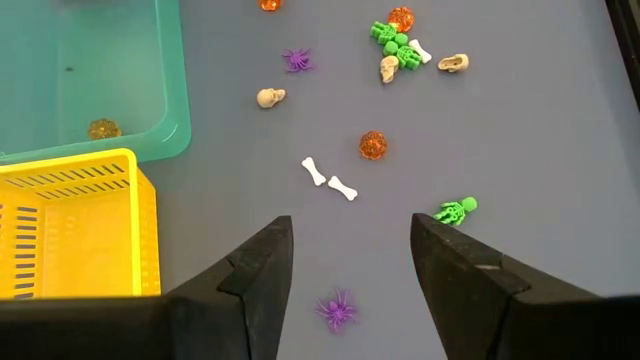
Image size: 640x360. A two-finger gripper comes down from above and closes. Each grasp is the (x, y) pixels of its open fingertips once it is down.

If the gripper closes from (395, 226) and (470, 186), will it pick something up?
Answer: No

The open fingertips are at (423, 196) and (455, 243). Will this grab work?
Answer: No

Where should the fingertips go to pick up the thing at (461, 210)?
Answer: [[448, 189], [463, 235]]

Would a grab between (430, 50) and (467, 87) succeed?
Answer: Yes

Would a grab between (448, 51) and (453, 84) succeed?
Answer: Yes

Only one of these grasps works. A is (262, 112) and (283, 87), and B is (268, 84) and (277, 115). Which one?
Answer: B

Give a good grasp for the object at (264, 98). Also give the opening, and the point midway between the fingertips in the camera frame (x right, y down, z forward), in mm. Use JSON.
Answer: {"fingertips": [[269, 83], [277, 117]], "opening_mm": 35, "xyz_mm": [-39, -69, 286]}

